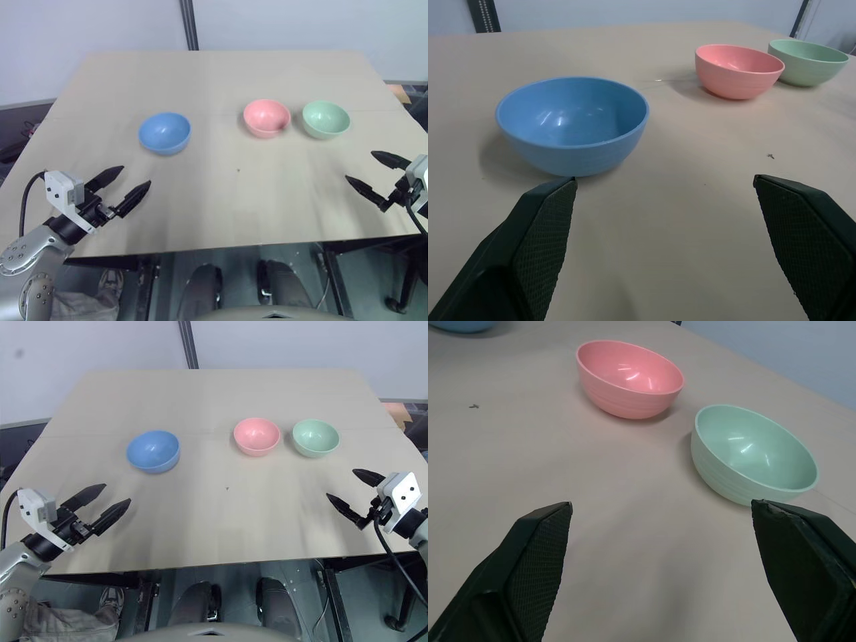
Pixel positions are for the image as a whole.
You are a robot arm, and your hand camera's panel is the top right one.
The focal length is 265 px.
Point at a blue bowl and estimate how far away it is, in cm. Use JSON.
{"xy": [572, 124], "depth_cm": 28.5}
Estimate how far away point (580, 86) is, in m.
0.286
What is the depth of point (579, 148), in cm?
18.8
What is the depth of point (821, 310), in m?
0.066
